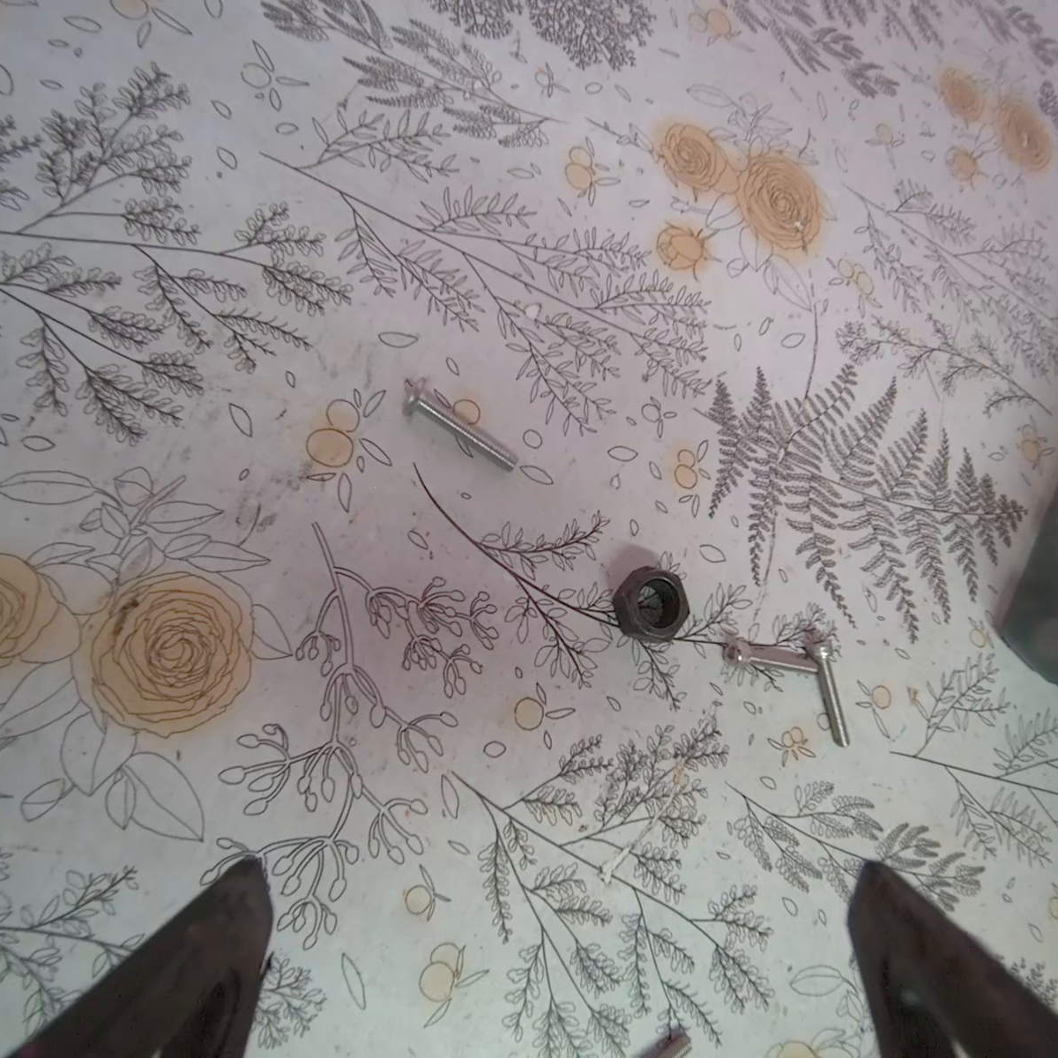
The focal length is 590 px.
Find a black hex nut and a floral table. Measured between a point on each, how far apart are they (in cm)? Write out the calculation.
Black hex nut: at (649, 600), depth ≈ 19.6 cm
Floral table: at (15, 274), depth ≈ 15.7 cm
Gap across the image ≈ 19.3 cm
Depth gap = 19.6 - 15.7 = 3.9 cm
Distance = √(gap across the image² + depth gap²) = √(19.3² + 3.9²) = 19.7 cm
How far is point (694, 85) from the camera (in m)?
0.241
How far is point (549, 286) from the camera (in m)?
0.205
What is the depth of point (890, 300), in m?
0.255
